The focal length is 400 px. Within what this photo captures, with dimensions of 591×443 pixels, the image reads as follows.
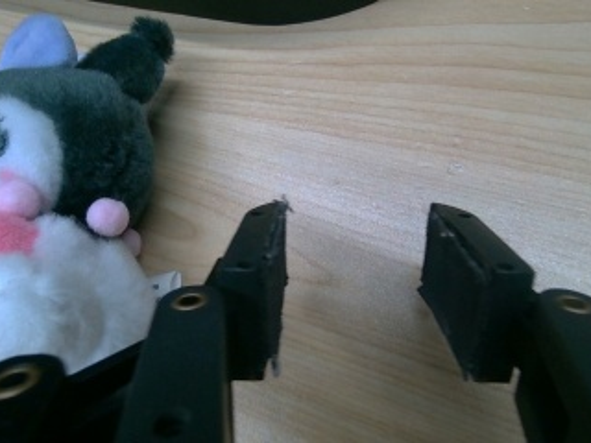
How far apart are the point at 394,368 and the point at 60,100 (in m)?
0.11

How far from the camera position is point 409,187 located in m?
0.12

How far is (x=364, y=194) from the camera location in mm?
127

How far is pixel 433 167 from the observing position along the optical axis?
126 mm

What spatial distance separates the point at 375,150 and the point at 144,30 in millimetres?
87

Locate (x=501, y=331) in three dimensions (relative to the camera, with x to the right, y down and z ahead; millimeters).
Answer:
(36, 19, 68)

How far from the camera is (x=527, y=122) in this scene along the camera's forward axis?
126mm

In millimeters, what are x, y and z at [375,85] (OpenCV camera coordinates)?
(30, -50, 145)

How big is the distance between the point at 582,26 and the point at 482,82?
0.143ft

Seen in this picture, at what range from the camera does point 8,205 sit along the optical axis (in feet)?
0.32

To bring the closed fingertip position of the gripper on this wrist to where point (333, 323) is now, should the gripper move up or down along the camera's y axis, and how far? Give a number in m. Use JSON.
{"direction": "down", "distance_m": 0.022}

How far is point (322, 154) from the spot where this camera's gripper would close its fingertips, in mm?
40

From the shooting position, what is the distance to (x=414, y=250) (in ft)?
0.38

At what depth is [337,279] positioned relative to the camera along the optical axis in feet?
0.39

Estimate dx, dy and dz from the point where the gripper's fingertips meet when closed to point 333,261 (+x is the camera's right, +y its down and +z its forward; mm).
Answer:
(-5, 5, 9)

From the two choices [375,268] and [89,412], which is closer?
[89,412]

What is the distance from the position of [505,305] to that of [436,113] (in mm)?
86

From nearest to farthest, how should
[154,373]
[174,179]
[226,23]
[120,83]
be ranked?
1. [154,373]
2. [120,83]
3. [174,179]
4. [226,23]

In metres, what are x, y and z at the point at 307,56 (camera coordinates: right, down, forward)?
(0.005, -0.065, 0.158)

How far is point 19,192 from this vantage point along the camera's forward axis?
0.10 meters

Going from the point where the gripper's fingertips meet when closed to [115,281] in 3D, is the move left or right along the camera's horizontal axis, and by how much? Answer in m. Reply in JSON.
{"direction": "left", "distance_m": 0.062}

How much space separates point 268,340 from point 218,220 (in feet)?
0.21

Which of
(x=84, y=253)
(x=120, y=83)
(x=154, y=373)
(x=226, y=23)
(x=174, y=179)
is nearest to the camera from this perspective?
(x=154, y=373)

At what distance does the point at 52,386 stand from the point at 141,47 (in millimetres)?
111

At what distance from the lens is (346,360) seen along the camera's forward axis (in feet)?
0.35

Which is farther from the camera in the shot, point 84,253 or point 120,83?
point 120,83

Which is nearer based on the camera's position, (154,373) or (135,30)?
(154,373)
